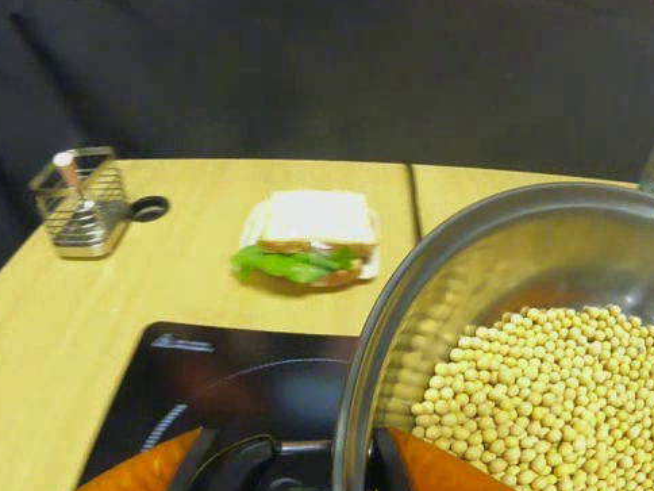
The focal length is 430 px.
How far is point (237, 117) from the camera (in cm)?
59.0
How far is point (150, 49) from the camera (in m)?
0.54
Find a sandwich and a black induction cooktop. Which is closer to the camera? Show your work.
Sandwich: pixel (315, 244), depth ≈ 37.4 cm
Black induction cooktop: pixel (243, 382), depth ≈ 29.0 cm
Compare the depths: 29.0 < 37.4
Closer to the camera: black induction cooktop
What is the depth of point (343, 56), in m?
0.50
